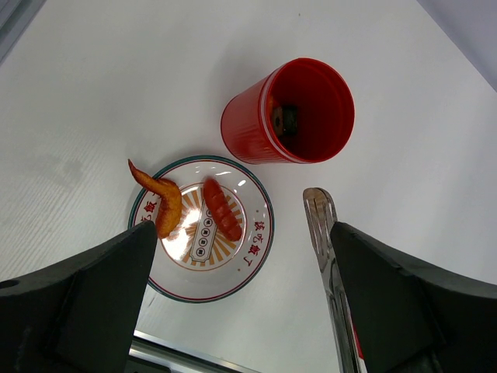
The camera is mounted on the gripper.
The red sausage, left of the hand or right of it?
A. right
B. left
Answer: B.
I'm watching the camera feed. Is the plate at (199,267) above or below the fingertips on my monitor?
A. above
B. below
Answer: B.
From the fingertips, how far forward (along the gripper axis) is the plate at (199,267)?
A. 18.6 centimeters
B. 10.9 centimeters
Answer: B.
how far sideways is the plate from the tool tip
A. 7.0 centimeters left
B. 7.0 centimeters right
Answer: A.
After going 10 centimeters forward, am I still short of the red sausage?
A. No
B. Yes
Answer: B.
